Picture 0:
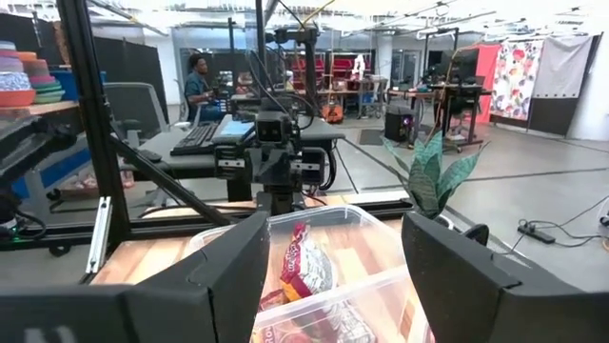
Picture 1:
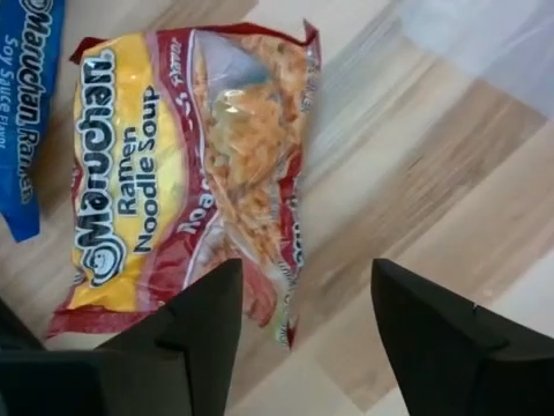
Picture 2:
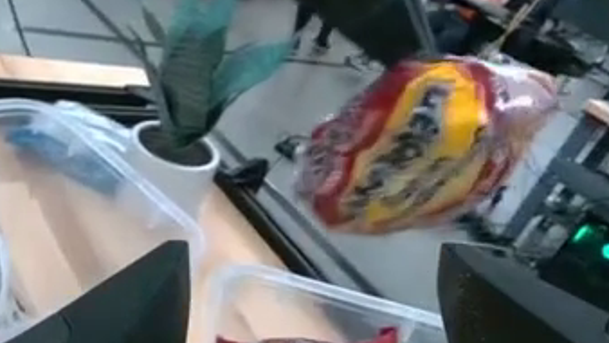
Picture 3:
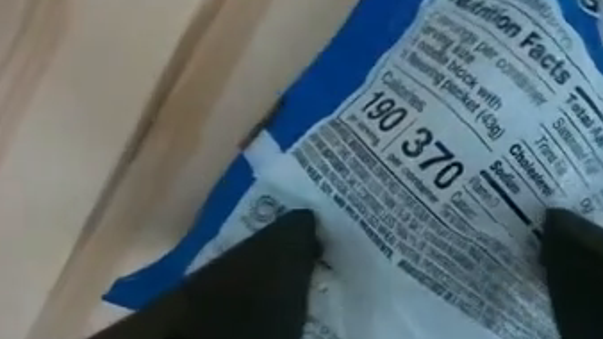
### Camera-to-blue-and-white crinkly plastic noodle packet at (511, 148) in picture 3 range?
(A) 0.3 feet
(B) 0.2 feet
(A)

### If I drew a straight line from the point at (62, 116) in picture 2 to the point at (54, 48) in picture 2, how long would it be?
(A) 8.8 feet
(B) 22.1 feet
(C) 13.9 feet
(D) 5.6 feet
(A)

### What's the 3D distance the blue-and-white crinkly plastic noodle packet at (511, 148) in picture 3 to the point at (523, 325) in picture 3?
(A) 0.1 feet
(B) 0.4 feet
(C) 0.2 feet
(A)

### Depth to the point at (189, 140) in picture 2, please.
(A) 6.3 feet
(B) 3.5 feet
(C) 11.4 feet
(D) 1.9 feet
(D)

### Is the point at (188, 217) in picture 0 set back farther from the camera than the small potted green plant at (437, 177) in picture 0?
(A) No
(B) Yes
(B)

